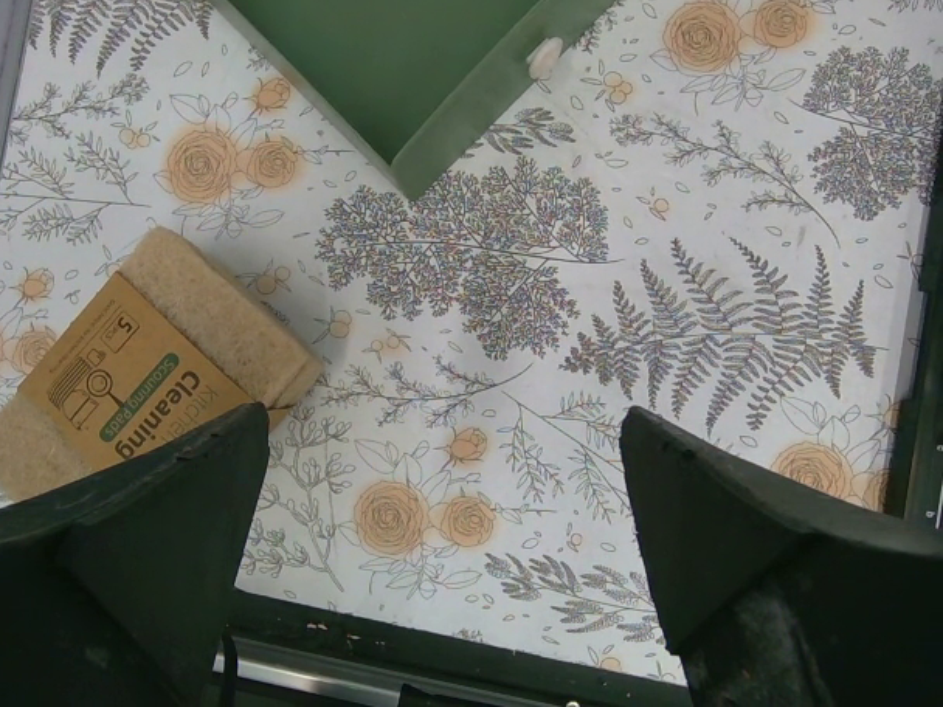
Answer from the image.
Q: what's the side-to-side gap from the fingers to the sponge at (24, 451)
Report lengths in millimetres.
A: 199 left
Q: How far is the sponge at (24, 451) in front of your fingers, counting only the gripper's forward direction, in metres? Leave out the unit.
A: 0.059
